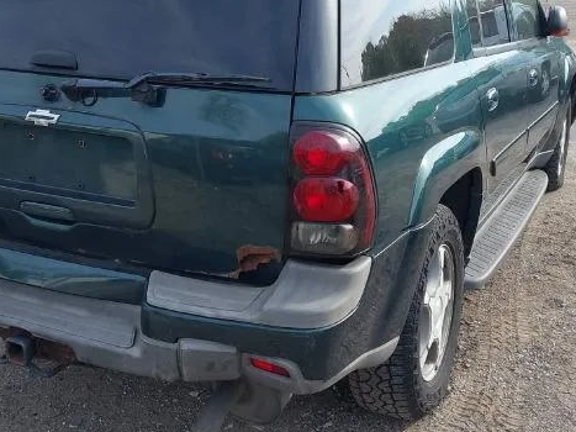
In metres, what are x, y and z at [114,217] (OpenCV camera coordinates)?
(-0.55, 0.01, 2.55)

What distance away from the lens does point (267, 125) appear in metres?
2.35

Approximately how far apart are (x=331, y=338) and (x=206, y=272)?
43cm

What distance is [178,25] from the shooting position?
2477 mm

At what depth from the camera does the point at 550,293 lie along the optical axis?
180 inches

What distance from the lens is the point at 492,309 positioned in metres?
4.35

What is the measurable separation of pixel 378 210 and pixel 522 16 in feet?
9.06

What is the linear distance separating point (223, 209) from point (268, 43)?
0.51m

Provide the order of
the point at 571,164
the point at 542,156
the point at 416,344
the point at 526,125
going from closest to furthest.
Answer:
the point at 416,344 → the point at 526,125 → the point at 542,156 → the point at 571,164

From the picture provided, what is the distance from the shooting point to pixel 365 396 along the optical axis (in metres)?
3.13

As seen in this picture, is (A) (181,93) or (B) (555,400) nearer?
(A) (181,93)

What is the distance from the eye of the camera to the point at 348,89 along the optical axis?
2.47m

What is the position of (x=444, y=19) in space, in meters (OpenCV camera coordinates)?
(0.64, -0.80, 3.31)

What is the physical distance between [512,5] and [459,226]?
1.67 metres

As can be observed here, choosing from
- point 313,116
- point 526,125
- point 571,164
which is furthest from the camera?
point 571,164

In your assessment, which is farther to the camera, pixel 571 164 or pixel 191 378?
pixel 571 164

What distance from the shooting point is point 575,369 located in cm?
374

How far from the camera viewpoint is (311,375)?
2.45 metres

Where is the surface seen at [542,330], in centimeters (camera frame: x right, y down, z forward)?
(123, 55, 412)

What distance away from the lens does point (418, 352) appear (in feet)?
10.0

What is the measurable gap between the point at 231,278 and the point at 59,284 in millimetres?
589

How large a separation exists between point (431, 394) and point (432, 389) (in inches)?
0.9

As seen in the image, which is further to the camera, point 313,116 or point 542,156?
point 542,156
